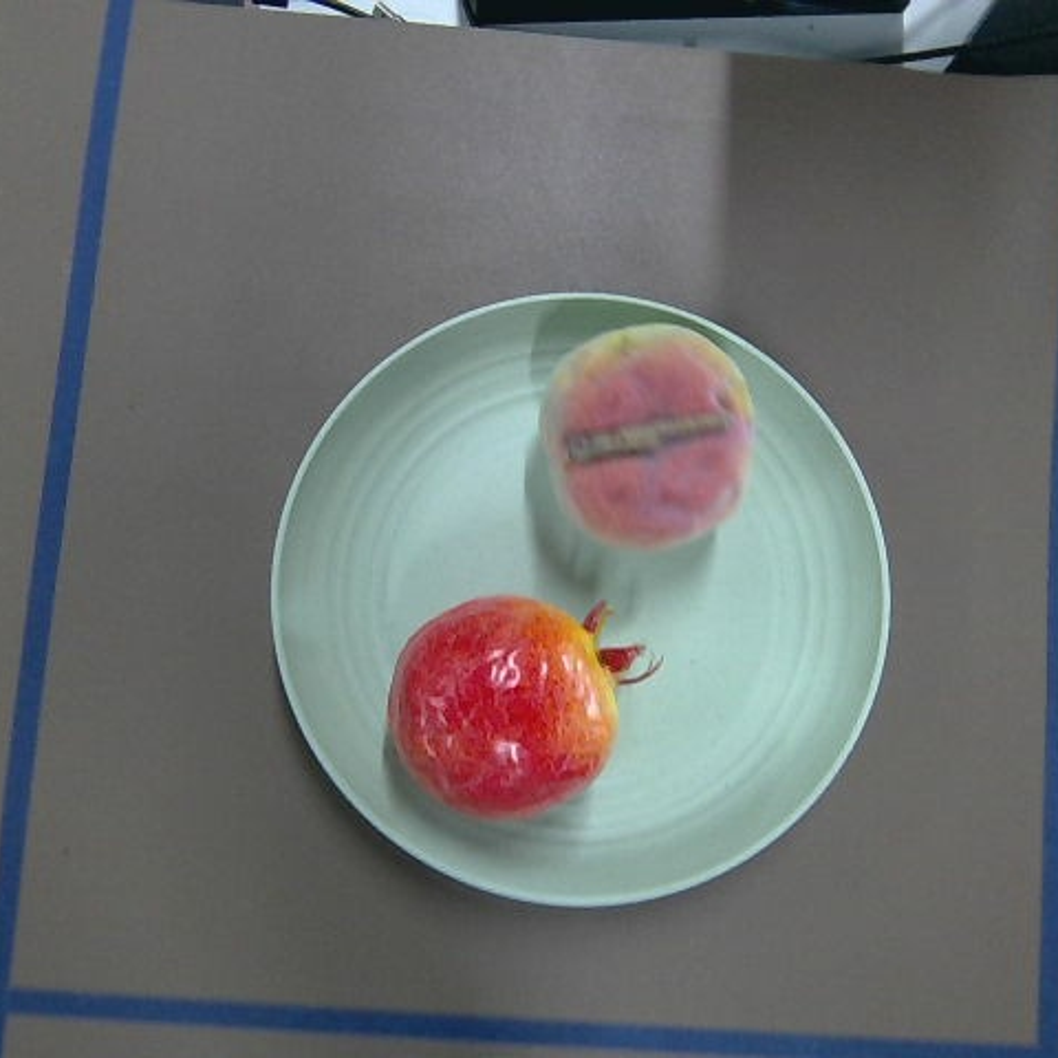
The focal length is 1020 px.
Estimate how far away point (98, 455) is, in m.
0.408
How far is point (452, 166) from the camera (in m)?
0.424
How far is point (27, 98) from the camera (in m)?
0.421
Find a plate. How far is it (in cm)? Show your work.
Location: (422, 508)
Endpoints: (272, 599), (889, 599)
Size in pixels = 889 − 272 = 617 px
True size ≈ 23.3 cm
Depth = focal length × true size ÷ size in pixels = 1020 × 23.3 ÷ 617 = 38.5 cm
